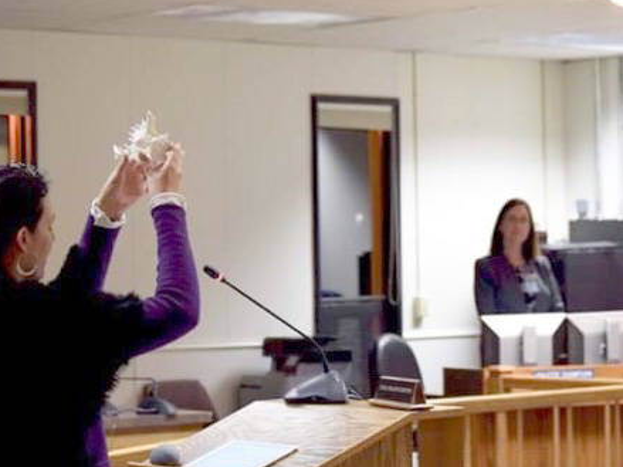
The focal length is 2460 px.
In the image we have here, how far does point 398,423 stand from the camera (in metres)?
5.89

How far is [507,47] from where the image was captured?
14.9 meters

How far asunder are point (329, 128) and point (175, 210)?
10.2m

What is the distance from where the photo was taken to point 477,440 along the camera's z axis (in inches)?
367

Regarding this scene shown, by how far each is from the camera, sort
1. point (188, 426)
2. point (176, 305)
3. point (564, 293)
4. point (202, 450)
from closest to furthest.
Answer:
point (176, 305)
point (202, 450)
point (188, 426)
point (564, 293)

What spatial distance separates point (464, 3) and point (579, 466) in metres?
3.15

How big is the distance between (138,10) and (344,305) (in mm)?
3191

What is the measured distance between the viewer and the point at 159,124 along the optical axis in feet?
44.4

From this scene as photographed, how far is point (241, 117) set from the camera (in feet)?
46.3

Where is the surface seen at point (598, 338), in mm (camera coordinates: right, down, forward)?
(1227, 449, 10529)

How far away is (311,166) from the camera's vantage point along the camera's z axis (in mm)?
14455

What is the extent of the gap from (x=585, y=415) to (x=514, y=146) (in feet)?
21.6

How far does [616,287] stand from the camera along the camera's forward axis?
15013 millimetres

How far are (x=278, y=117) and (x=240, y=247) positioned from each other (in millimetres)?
834

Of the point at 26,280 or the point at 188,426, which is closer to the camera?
the point at 26,280

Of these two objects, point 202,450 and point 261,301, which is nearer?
point 202,450

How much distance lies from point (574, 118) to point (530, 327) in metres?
6.20

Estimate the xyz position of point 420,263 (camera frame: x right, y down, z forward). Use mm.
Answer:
(672, 183, 15143)

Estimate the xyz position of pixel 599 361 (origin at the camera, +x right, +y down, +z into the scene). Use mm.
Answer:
(1232, 546, 10518)

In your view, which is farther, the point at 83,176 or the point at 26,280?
the point at 83,176

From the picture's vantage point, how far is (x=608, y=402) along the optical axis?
8.66 metres

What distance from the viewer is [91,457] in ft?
14.2

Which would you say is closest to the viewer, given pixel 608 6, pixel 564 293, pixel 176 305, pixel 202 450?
pixel 176 305
